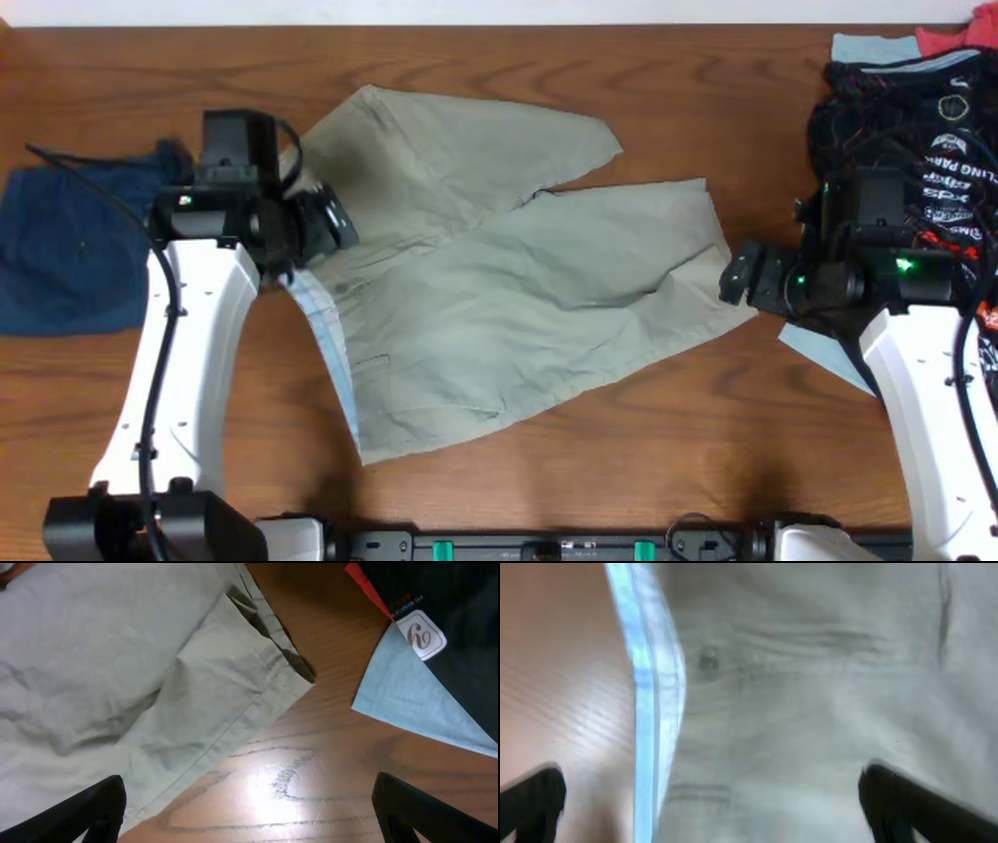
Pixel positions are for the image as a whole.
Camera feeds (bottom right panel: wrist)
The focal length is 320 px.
> What's the distance between the gripper's fingertips and the shorts at pixel [817, 659]?
(A) 0.19 metres
(B) 0.04 metres
(C) 0.02 metres
(D) 0.09 metres
A
